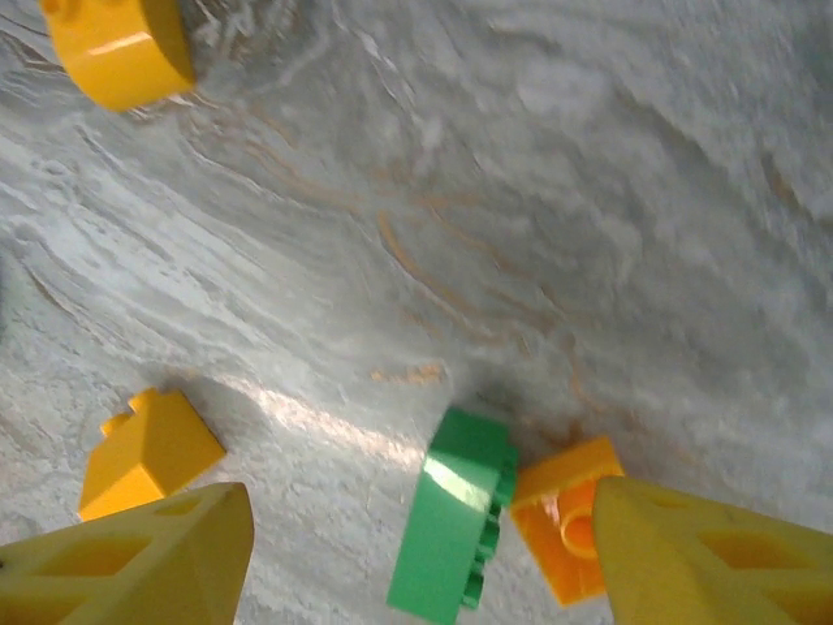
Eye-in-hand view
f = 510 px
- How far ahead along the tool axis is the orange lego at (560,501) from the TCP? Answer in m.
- Around 0.031 meters to go.
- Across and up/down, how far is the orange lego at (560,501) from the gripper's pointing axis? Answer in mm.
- It's 37 millimeters right and 31 millimeters down.
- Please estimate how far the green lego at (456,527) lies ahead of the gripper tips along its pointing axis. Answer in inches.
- The green lego at (456,527) is 0.9 inches ahead.
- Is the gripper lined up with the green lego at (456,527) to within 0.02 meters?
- No
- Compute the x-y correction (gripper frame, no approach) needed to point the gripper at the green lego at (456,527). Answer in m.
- Move 0.009 meters right and 0.032 meters down.
